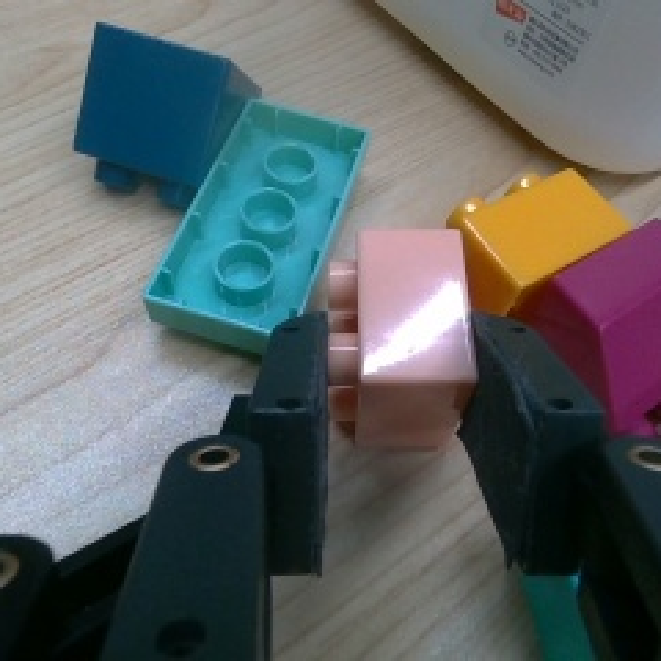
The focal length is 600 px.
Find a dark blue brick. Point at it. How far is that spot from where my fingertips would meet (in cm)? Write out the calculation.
Where the fingertips would meet: at (390, 371), depth ≈ 11.4 cm
Dark blue brick: at (155, 114), depth ≈ 13.3 cm
Ahead = object depth − fingertip depth = 13.3 − 11.4 = 1.9 cm
Right of the fingertips ≈ -5.1 cm
Down from the fingertips ≈ -5.6 cm
Total distance = √(ahead² + right² + down²) = √(1.9² + (-5.1)² + (-5.6)²) = 7.8 cm
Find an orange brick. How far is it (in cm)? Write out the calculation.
Pixel: (538, 232)
Edge pixels: (504, 194), (557, 272)
Apparent size = √((557 − 504)² + (272 − 194)²) = 94 px
Actual size ≈ 1.9 cm
Distance from the camera = focal length × actual size ÷ apparent size = 600 × 1.9 ÷ 94 = 12.1 cm
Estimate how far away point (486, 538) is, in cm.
11.7
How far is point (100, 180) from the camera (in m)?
0.142
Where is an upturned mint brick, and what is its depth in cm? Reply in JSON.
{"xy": [257, 227], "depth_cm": 13.2}
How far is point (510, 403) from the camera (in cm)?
7.6
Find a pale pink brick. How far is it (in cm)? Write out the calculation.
Pixel: (417, 337)
Edge pixels: (331, 338), (472, 338)
Apparent size = 472 − 331 = 141 px
Actual size ≈ 2.1 cm
Distance from the camera = focal length × actual size ÷ apparent size = 600 × 2.1 ÷ 141 = 8.9 cm
